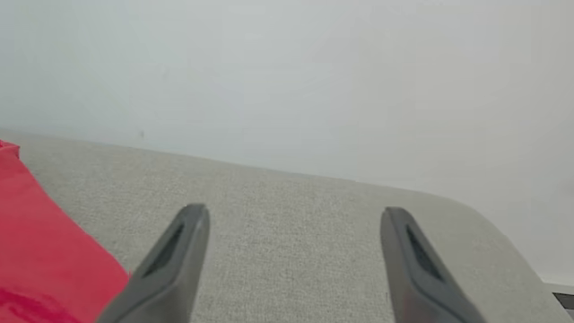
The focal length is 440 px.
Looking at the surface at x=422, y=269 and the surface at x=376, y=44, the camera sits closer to the surface at x=422, y=269.
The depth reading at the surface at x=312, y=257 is 0.33 m.
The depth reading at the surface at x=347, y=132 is 0.69 m.
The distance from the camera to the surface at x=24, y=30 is 0.61 m.
